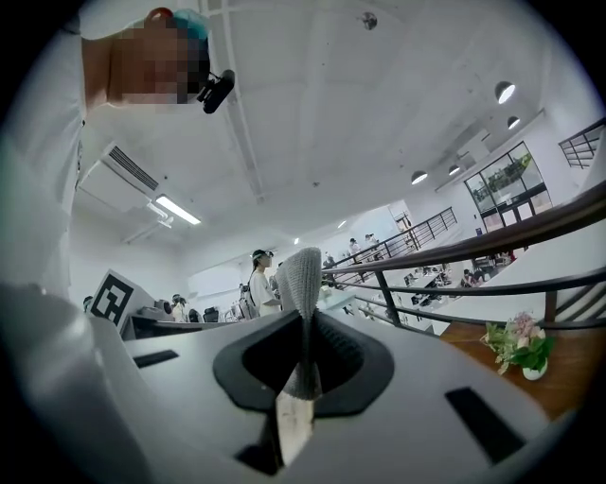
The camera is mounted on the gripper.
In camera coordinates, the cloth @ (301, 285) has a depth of 10 centimetres.
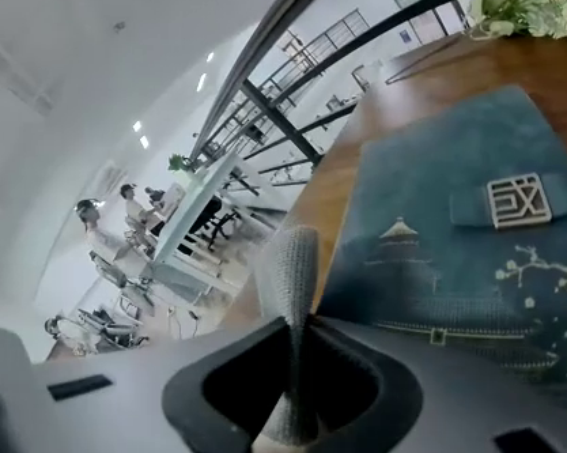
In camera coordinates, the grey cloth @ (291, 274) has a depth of 11 centimetres.
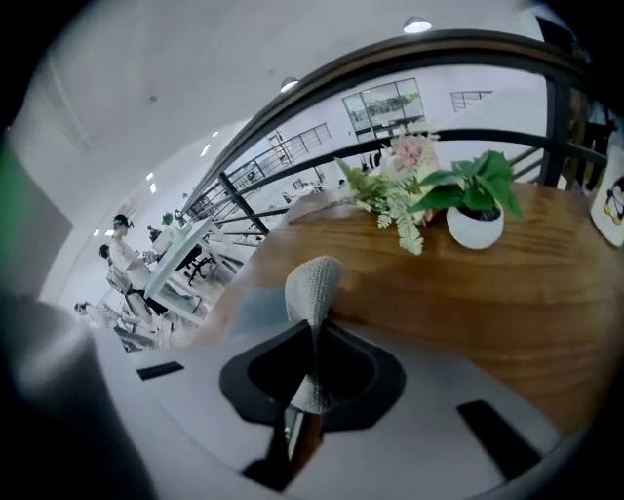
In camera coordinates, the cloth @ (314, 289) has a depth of 11 centimetres.
